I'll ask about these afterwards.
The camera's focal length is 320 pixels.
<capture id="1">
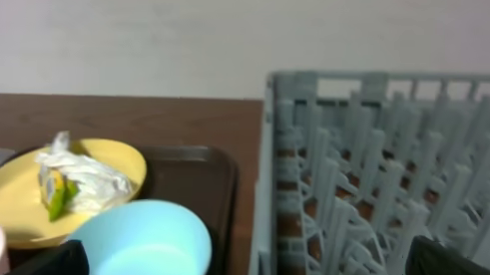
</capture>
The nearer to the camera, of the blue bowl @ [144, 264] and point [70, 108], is the blue bowl @ [144, 264].
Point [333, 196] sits 11.2 inches from the camera.
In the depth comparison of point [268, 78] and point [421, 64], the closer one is point [268, 78].
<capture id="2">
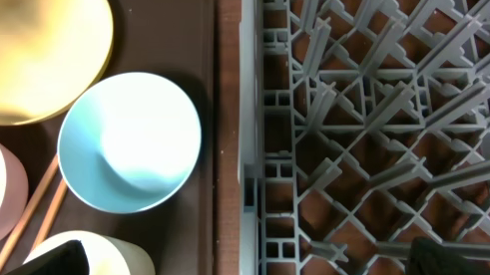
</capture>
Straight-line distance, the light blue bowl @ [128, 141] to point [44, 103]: 4.0 inches.
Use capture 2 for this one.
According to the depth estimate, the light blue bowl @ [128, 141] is 12.0 inches from the camera.
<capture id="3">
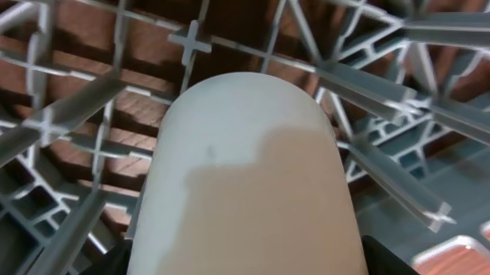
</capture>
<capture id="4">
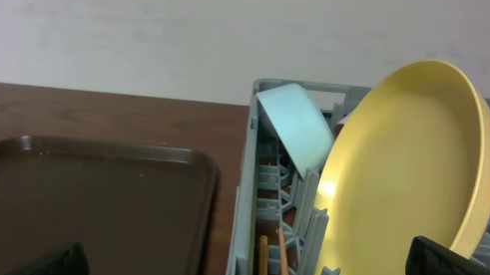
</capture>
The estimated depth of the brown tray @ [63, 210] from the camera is 13.1 inches.
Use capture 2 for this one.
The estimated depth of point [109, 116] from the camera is 11.6 inches.
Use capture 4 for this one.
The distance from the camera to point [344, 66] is 22.5 inches.
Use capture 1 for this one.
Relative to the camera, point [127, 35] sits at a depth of 22.7 inches.
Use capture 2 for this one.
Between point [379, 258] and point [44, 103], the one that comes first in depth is point [379, 258].
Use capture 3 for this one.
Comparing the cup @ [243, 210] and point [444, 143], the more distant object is point [444, 143].
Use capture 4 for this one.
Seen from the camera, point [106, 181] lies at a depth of 14.9 inches.
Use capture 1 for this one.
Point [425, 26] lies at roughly 20.8 inches from the camera.
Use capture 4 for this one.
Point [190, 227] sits 12.8 inches from the camera.
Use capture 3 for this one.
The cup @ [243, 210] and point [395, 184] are 4.3 inches apart.
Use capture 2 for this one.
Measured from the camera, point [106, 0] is 14.1 inches away.
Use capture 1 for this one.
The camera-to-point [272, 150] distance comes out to 10.8 inches.
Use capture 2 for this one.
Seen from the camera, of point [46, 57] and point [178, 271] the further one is point [46, 57].
